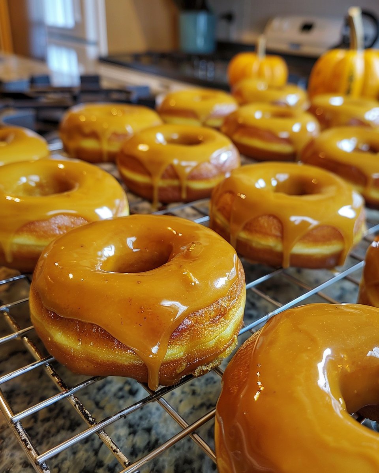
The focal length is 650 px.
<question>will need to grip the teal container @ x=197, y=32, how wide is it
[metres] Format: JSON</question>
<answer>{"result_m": 0.138}</answer>
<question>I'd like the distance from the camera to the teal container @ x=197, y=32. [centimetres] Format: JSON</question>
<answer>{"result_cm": 246.3}</answer>
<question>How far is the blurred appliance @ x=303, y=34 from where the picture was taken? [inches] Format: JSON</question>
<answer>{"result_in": 86.2}</answer>
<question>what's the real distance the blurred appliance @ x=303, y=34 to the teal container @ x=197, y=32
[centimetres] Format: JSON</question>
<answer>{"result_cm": 45.8}</answer>
